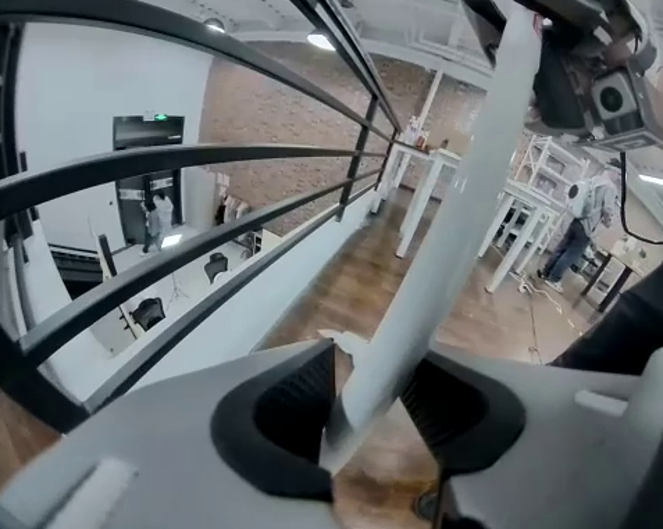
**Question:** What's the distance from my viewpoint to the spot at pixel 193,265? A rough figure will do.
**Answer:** around 185 in

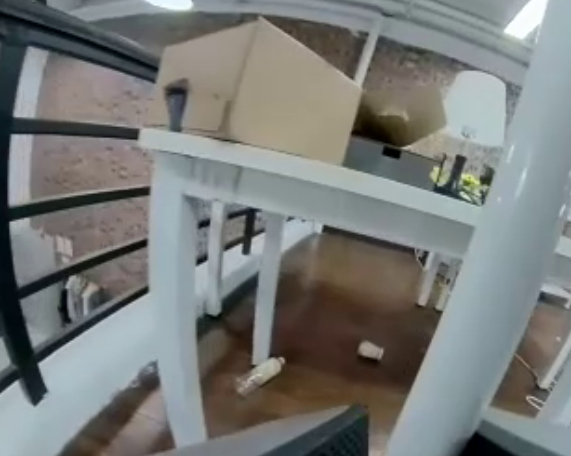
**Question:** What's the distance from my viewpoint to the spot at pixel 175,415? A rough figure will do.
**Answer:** around 20 in

